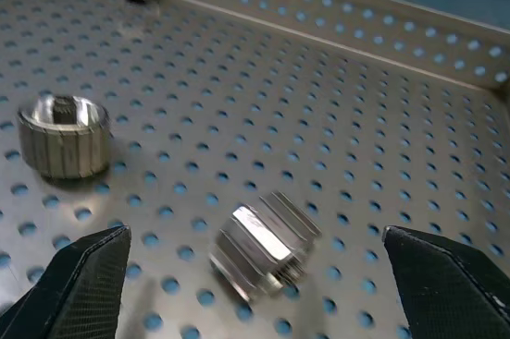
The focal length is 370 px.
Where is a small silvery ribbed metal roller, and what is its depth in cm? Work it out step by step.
Pixel: (63, 129)
Edges: (19, 136), (109, 136)
Size in pixels = 109 - 19 = 90 px
Physical size: about 3.7 cm
Distance = focal length * physical size / size in pixels = 370 * 3.7 / 90 = 15.2 cm
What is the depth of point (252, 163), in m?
0.19
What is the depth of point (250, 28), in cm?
27.9
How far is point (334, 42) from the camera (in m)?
0.28
